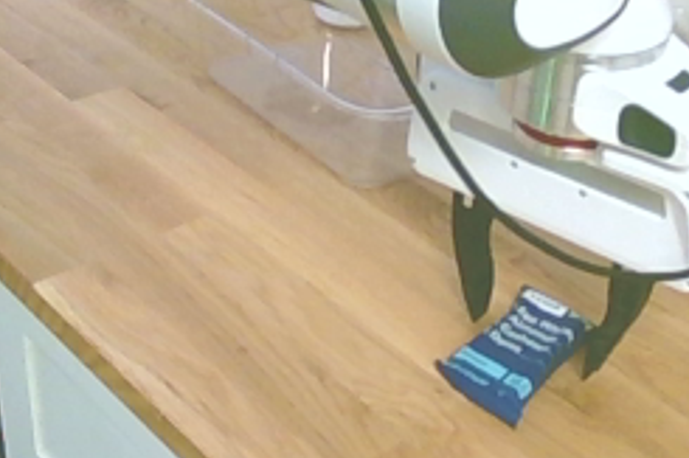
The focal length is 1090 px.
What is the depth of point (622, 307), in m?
0.623
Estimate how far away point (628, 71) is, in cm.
53.8
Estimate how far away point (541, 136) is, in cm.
58.0
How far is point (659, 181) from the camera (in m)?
0.556
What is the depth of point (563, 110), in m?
0.551
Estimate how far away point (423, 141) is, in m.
0.658
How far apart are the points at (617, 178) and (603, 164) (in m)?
0.011
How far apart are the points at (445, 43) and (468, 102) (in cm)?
16.3
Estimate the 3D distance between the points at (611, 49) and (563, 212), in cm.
11.0
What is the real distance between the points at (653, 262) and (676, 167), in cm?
6.8
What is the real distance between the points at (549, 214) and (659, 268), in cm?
7.0
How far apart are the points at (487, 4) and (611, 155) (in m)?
0.147
